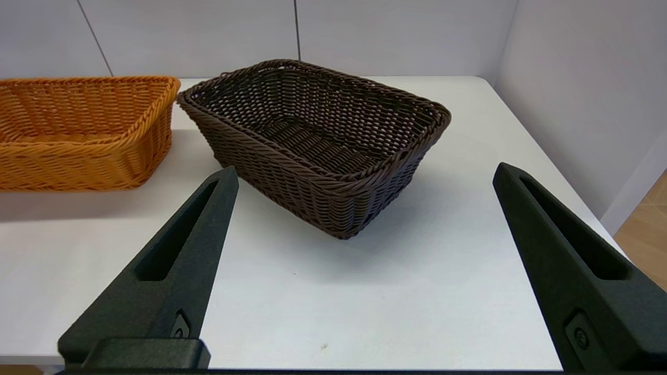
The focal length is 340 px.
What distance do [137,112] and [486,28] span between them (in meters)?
0.63

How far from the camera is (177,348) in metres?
0.06

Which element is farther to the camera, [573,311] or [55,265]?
[55,265]

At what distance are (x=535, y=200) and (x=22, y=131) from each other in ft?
2.37

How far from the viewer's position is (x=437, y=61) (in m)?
0.68

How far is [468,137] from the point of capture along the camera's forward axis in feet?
1.67

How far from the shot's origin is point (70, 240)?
0.37 metres

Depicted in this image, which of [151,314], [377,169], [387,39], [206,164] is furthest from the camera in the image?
[387,39]

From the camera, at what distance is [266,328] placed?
284 mm

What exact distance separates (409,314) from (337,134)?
0.936 ft

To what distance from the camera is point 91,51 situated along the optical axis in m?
0.70

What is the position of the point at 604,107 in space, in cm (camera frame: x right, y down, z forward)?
(32.6, -9.7, 40.3)

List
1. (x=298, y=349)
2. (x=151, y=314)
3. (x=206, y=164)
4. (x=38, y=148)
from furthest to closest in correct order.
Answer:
1. (x=206, y=164)
2. (x=38, y=148)
3. (x=298, y=349)
4. (x=151, y=314)

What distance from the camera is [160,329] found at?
6.8cm

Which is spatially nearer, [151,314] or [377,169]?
[151,314]

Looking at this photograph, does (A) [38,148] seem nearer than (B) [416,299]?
No

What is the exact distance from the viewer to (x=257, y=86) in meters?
0.51

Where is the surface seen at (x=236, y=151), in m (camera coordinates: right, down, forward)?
(-0.112, -0.042, 0.386)

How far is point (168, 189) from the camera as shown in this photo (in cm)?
43.5

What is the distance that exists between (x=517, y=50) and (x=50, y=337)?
0.76m

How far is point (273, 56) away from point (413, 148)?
46.8 centimetres

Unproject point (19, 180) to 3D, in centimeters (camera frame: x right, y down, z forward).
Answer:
(-39.4, -0.8, 41.9)

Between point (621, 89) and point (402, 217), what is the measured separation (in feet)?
0.94
